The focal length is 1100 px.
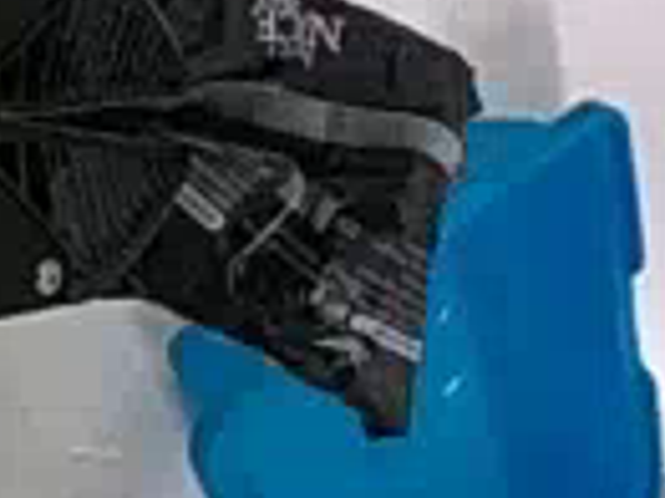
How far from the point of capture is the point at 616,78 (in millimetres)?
598

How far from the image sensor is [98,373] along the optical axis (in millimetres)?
456

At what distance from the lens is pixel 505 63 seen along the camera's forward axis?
0.532 metres

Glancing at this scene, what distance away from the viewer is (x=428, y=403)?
61.1 centimetres

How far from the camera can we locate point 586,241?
0.542 meters

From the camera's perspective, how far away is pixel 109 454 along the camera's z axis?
47.8 cm

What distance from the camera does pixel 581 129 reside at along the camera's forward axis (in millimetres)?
463

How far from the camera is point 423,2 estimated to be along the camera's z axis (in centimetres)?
48.1
